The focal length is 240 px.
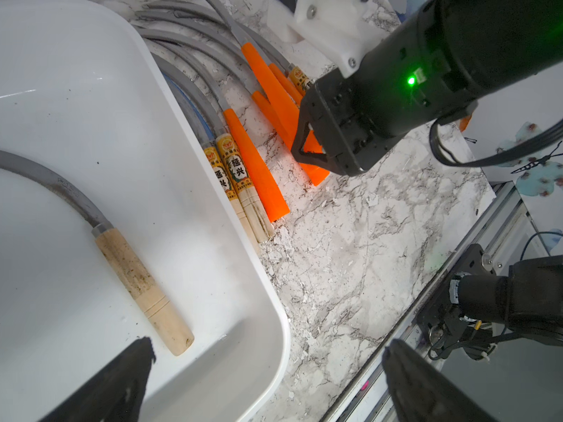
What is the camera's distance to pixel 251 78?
32.9cm

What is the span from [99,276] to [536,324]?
0.49 metres

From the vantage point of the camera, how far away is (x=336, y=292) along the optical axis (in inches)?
12.76

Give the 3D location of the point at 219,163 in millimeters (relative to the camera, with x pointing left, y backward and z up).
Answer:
(73, -267, 50)

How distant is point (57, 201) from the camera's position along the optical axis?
0.685ft

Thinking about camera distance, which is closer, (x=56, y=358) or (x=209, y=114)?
(x=56, y=358)

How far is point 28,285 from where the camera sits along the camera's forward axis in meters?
0.19

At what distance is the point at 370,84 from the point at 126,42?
8.27 inches

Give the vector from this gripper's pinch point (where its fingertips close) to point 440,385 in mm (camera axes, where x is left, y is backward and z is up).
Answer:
(-49, 29, 9)

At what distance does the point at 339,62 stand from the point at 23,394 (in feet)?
1.11

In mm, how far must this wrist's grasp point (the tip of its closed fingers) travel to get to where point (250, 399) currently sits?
138

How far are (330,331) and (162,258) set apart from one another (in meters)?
0.22

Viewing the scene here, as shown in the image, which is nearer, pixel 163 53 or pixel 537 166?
pixel 163 53

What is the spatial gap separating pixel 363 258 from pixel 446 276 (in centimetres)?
16.9

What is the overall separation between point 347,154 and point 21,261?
0.937 ft

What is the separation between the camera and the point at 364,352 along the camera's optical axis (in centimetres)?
32.4

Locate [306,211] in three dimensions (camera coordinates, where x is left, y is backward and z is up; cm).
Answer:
(-3.3, -32.8, -0.2)

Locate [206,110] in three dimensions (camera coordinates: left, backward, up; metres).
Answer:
(0.093, -0.284, 0.114)

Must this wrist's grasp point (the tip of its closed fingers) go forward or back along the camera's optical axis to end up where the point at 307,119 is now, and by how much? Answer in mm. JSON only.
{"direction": "forward", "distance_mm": 77}

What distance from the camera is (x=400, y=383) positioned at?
73mm

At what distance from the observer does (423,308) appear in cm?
38.0

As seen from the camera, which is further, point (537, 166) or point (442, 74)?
point (537, 166)

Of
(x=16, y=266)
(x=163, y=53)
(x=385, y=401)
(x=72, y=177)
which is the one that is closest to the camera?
(x=385, y=401)

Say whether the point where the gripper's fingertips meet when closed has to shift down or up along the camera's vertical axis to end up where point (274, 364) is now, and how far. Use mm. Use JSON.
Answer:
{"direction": "down", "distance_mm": 75}

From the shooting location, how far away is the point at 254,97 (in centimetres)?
32.2

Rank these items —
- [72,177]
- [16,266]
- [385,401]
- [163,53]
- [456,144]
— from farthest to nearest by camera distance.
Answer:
[456,144] > [163,53] > [72,177] > [16,266] > [385,401]

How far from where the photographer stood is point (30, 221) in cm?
19.7
